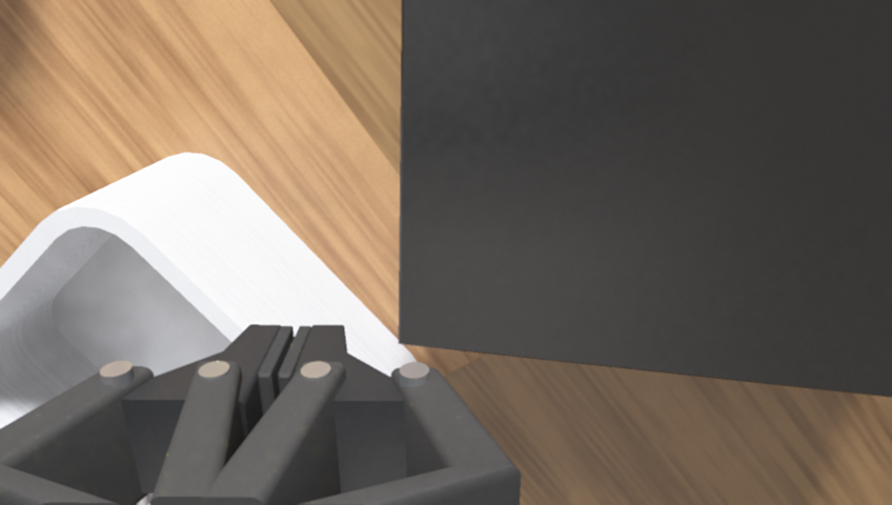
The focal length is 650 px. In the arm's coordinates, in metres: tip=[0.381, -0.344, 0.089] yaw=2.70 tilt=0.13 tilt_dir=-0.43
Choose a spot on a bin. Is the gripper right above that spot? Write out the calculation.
Bin: pixel (135, 311)
Spot straight below the gripper: (412, 190)
Gap right in the picture ≈ -0.112 m
Gap up in the picture ≈ -0.054 m
Picture right, in the arm's axes = (cos(yaw), sin(yaw)) = (cos(2.70), sin(2.70)) = (-0.904, 0.427)
Picture up, in the arm's axes = (-sin(yaw), cos(yaw)) = (-0.427, -0.904)
Move = gap right × picture right + gap up × picture up = -0.112 × (-0.904, 0.427) + (-0.054) × (-0.427, -0.904) = (0.124, 0.001) m
Goal = tip + move = (0.381, -0.344) + (0.124, 0.001) = (0.505, -0.343) m
Distance to move = √(0.124² + 0.001²) = 0.124 m
Lined up (within 0.02 m)? 0.124 ≥ 0.02, so no
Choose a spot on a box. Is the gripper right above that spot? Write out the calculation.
Box: pixel (651, 185)
Spot straight below the gripper: (412, 190)
Gap right in the picture ≈ 0.071 m
Gap up in the picture ≈ 0.019 m
Picture right, in the arm's axes = (cos(yaw), sin(yaw)) = (cos(2.70), sin(2.70)) = (-0.904, 0.427)
Picture up, in the arm's axes = (-sin(yaw), cos(yaw)) = (-0.427, -0.904)
Move = gap right × picture right + gap up × picture up = 0.071 × (-0.904, 0.427) + 0.019 × (-0.427, -0.904) = (-0.072, 0.013) m
Goal = tip + move = (0.381, -0.344) + (-0.072, 0.013) = (0.309, -0.331) m
Distance to move = √((-0.072)² + 0.013²) = 0.073 m
Lined up (within 0.02 m)? 0.073 ≥ 0.02, so no
